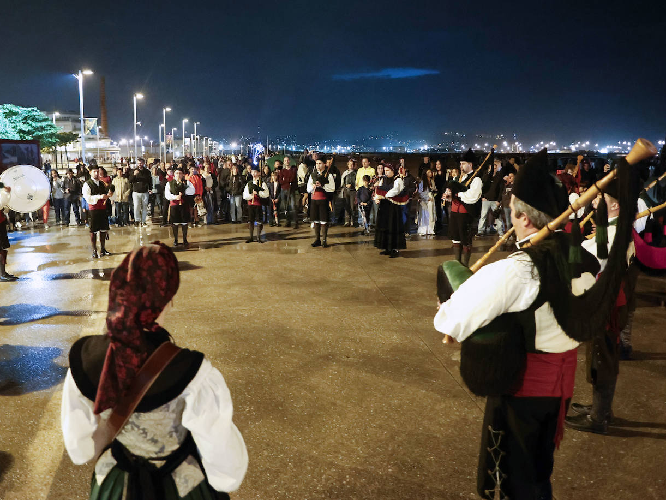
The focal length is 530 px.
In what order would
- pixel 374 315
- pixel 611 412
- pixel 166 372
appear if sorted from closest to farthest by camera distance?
1. pixel 166 372
2. pixel 611 412
3. pixel 374 315

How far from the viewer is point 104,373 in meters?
1.72

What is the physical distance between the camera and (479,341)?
237 cm

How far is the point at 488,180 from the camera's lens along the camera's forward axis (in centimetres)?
885

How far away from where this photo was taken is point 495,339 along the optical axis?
2.34 meters

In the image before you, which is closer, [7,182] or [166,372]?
[166,372]

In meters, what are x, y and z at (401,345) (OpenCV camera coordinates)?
(0.76, 1.05, 5.86)

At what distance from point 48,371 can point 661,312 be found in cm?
743

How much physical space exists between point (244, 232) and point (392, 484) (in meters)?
11.2

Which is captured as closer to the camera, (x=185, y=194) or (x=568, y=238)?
(x=568, y=238)

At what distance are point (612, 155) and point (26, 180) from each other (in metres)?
50.3

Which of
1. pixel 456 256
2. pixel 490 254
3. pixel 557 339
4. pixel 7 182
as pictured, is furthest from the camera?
pixel 456 256

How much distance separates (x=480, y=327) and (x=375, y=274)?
6851 millimetres

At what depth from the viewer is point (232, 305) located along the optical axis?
7.29 meters

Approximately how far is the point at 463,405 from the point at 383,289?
3826 millimetres

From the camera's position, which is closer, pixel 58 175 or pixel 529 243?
pixel 529 243

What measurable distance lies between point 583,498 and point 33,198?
9020 millimetres

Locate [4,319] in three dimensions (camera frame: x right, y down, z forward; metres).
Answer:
(-4.17, 0.88, 6.65)

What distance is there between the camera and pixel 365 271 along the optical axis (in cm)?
940

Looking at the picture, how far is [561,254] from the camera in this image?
7.65 feet

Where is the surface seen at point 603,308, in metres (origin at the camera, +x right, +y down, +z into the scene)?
(1.17, 0.25, 2.32)

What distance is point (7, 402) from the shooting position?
4463mm

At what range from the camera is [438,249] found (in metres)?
11.7
